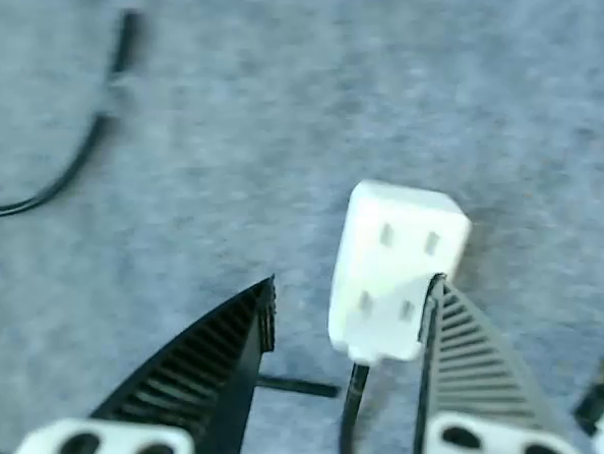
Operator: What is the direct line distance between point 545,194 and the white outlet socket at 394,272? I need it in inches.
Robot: 2.0 inches.
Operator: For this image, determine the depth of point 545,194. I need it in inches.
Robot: 5.5 inches.
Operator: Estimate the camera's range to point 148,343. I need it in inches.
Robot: 7.4 inches.
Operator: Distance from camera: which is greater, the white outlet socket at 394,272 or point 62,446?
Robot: The white outlet socket at 394,272.
